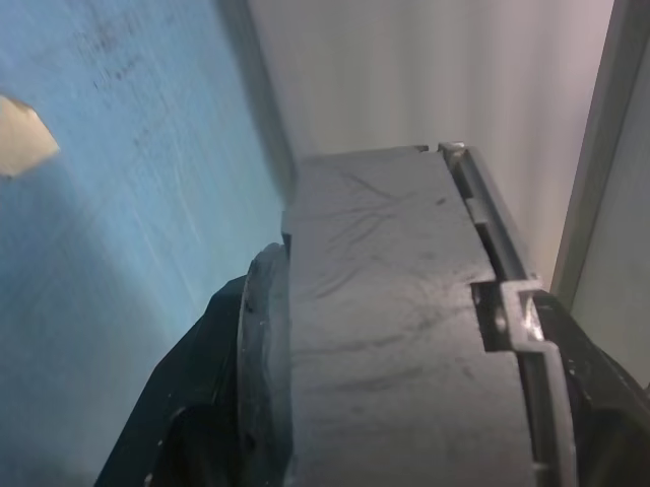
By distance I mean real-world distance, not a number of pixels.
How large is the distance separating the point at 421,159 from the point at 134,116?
149 mm

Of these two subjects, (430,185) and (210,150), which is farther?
(210,150)

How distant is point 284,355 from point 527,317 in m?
0.040

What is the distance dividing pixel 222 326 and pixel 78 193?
9.5cm

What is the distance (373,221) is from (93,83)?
0.140 meters

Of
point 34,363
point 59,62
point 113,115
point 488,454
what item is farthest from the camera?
point 113,115

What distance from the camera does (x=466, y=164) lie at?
0.262ft

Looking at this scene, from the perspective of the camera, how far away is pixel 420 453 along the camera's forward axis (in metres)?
0.056

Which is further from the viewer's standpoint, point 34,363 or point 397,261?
point 34,363

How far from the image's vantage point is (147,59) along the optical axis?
20.1 centimetres

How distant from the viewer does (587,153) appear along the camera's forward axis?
1.699 ft

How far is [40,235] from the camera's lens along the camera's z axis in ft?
0.372

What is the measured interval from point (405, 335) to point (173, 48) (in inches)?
9.65

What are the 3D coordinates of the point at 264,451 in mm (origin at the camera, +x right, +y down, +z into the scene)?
(-10, 33, 64)

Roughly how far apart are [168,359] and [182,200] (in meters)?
0.159

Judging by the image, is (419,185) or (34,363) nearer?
(419,185)

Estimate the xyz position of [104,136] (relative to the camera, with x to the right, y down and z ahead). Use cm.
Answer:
(-8.5, -4.3, 15.3)

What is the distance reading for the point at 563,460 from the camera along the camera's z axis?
60 millimetres

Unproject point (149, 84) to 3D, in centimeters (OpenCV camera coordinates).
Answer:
(-8.8, -8.1, 19.9)

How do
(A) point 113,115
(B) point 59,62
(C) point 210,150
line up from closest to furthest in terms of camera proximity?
(B) point 59,62, (A) point 113,115, (C) point 210,150

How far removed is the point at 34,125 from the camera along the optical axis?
119 millimetres

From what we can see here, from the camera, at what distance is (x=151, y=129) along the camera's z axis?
0.192 m

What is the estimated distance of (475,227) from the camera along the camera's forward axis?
0.232ft
